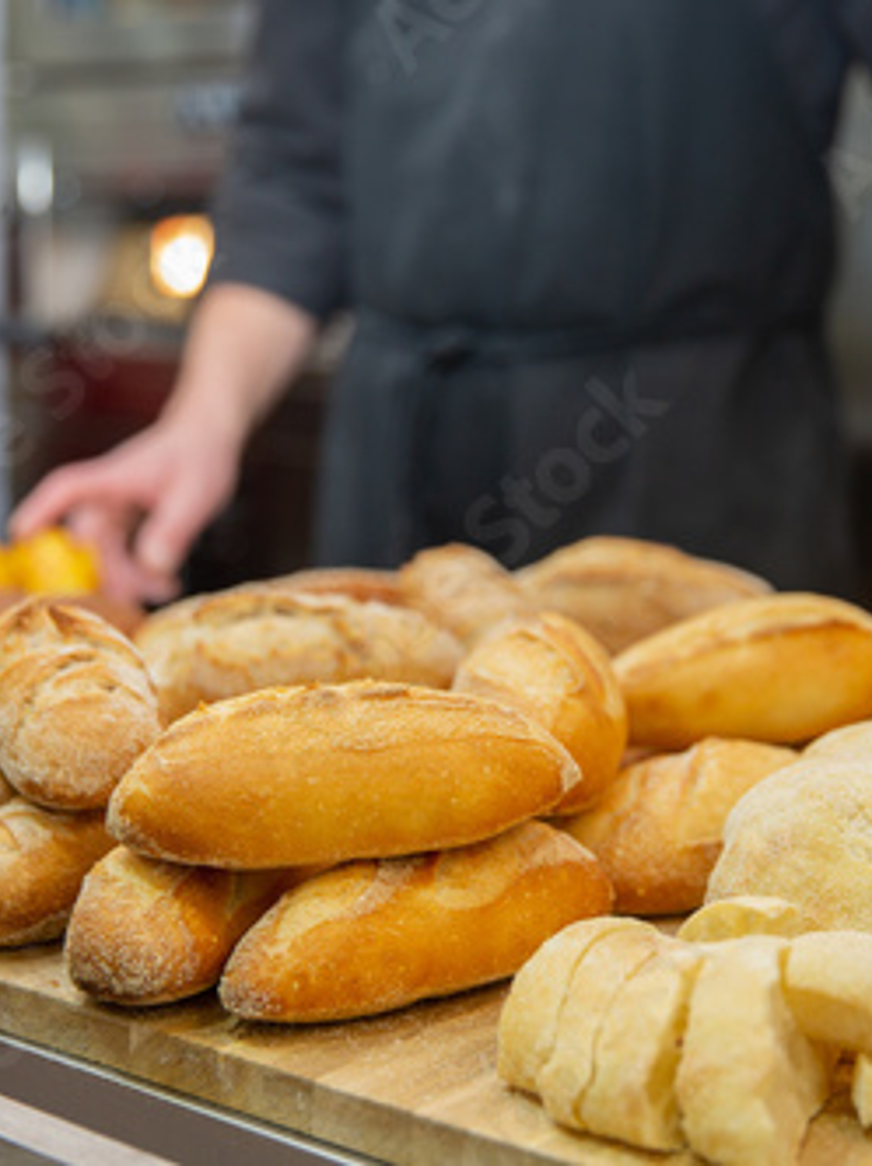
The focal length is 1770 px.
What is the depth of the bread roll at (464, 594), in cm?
118.2
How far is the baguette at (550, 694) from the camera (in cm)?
93.2
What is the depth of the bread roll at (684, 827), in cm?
93.2
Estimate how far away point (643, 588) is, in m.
1.231
